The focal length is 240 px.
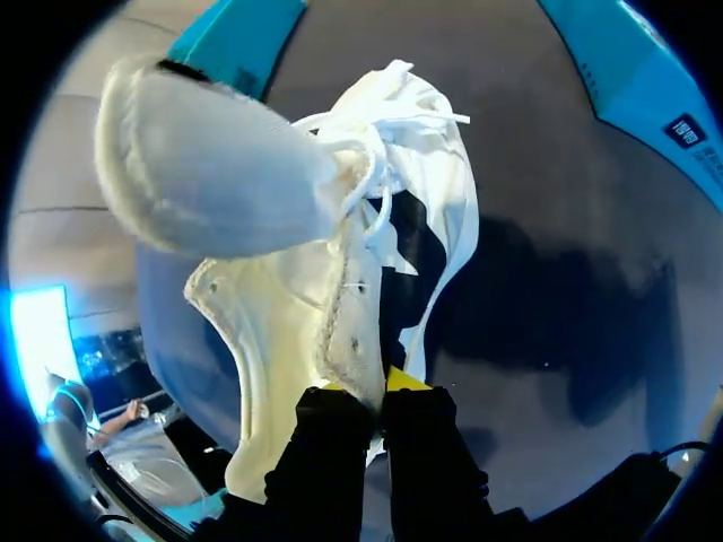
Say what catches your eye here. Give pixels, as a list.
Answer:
- shoe [328, 283]

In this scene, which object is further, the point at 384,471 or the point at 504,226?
the point at 384,471

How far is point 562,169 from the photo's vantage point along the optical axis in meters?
0.14

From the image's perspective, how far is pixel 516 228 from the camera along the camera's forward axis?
0.541 ft

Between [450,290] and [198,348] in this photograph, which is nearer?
[450,290]

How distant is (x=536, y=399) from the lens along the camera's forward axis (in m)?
0.17

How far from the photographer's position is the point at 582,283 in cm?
14.8

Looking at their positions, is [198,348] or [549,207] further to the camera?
[198,348]

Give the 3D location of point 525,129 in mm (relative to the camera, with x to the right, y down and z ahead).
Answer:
(132, -132, 150)

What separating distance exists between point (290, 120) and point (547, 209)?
0.28 metres

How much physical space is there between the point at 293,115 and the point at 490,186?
0.751ft

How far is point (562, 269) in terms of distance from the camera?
15.4 cm

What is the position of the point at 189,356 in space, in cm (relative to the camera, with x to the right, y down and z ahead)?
(-37.0, 15.4, 34.2)

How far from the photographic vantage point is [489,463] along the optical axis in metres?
0.18

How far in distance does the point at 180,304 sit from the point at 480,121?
525mm

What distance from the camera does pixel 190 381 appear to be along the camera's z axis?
358mm

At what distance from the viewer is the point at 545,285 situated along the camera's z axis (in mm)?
161
